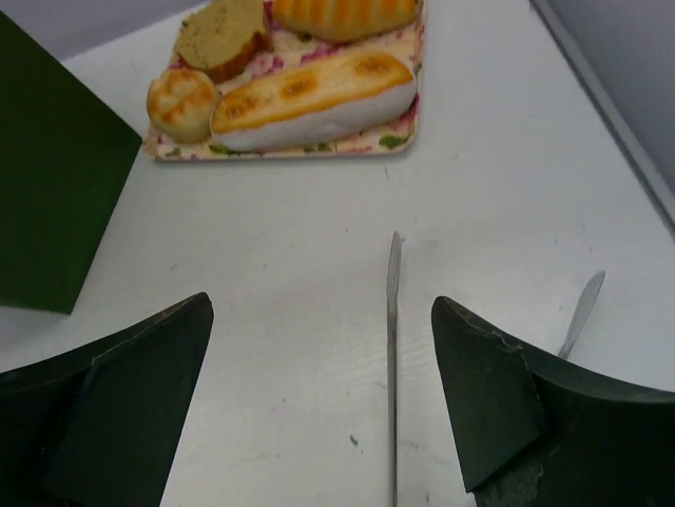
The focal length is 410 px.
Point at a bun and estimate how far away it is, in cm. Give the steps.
Pixel: (181, 100)
Edges: (171, 136), (191, 69)
Size in pixels = sqrt((191 - 171)^2 + (136 - 69)^2) = 70 px
Physical size: about 7.2 cm
Distance = focal length * physical size / size in pixels = 410 * 7.2 / 70 = 42.2 cm
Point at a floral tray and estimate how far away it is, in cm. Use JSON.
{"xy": [293, 50], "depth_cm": 45.9}
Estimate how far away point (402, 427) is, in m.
0.308
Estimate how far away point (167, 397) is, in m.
0.114
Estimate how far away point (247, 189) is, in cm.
41.5
